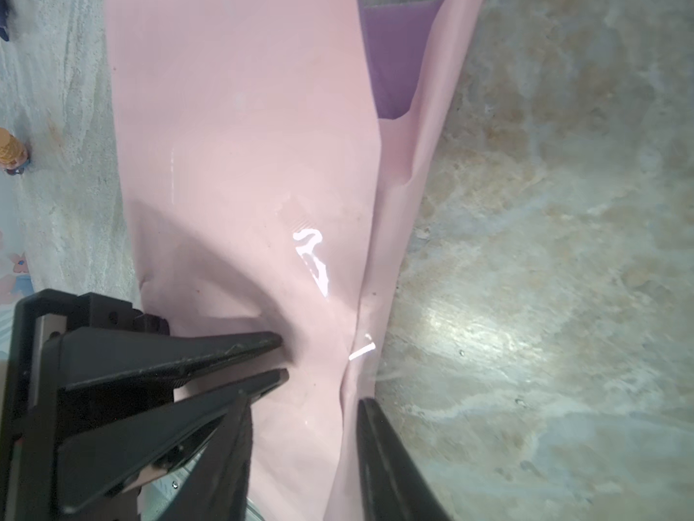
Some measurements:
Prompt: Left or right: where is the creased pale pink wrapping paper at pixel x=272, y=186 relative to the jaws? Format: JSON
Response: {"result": "left"}

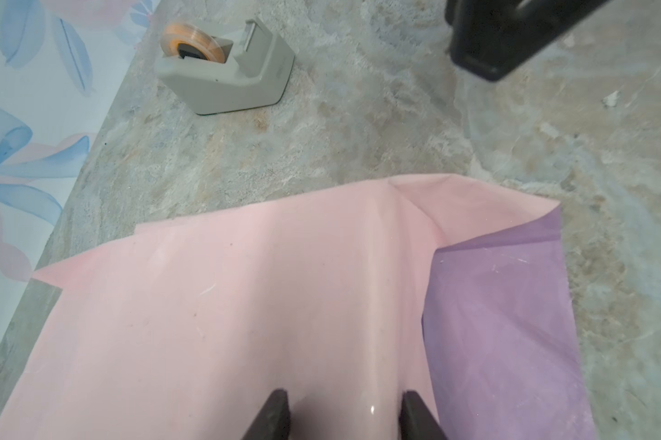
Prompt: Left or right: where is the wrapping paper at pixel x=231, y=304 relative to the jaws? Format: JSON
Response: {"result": "left"}

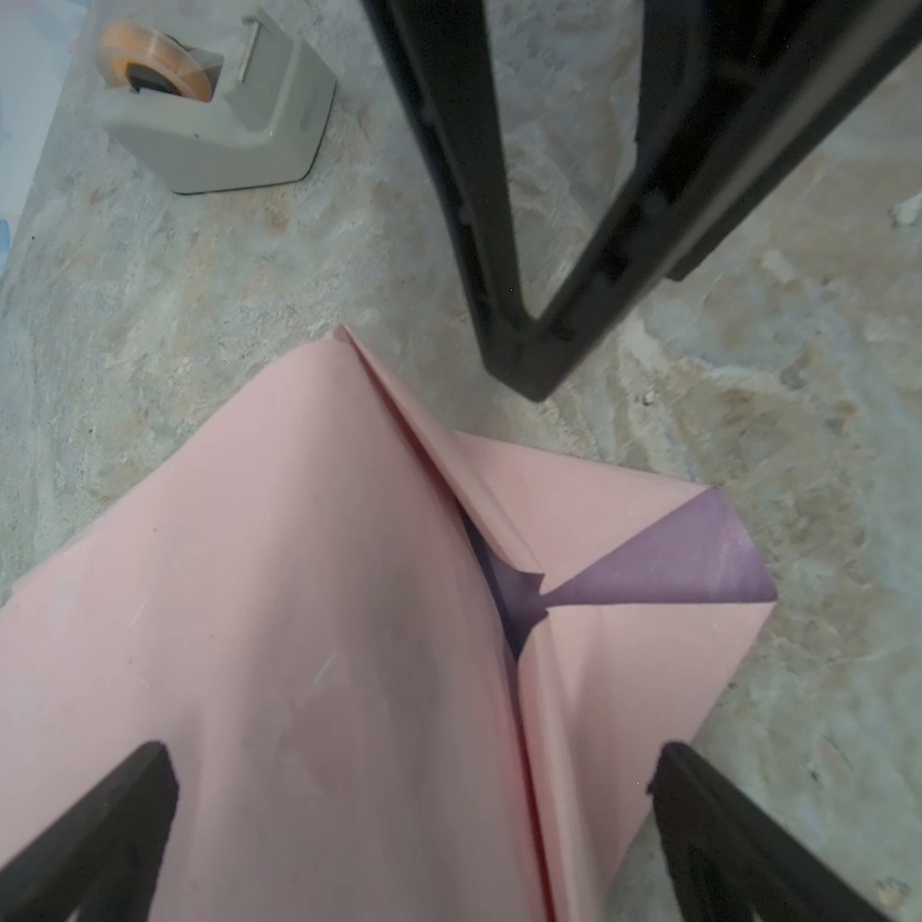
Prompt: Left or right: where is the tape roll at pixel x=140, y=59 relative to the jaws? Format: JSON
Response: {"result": "left"}

